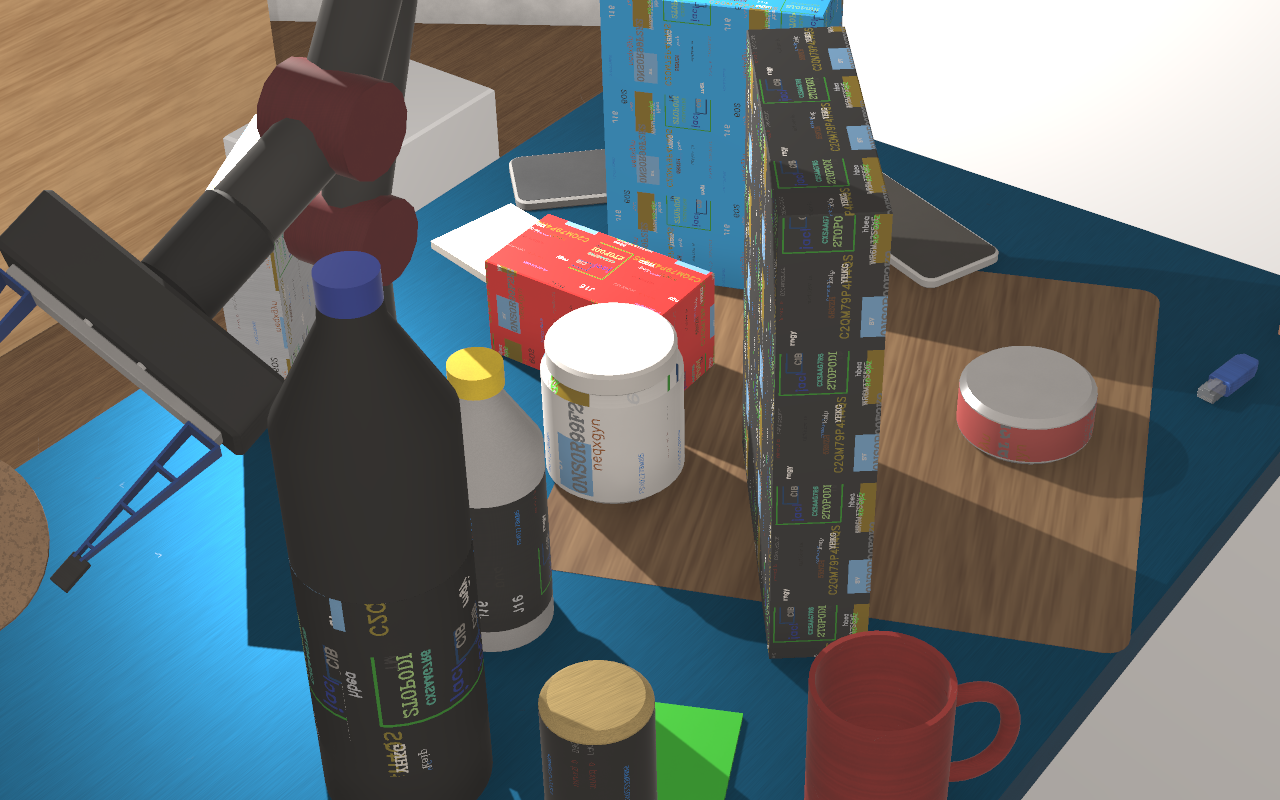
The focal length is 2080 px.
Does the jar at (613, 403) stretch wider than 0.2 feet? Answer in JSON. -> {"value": true}
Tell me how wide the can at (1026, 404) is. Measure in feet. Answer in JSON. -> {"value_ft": 0.3}
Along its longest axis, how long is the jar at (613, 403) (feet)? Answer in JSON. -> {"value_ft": 0.4}
